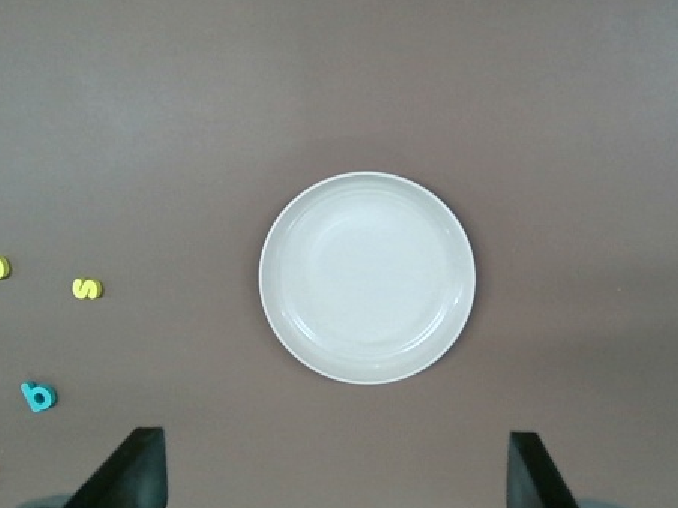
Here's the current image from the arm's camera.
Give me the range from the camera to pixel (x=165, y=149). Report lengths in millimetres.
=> 559 mm
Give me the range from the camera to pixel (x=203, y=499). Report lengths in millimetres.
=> 610 mm
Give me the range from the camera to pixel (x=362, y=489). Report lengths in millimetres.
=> 590 mm
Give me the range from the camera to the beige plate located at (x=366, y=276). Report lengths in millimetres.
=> 553 mm
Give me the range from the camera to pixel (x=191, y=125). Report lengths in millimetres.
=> 553 mm
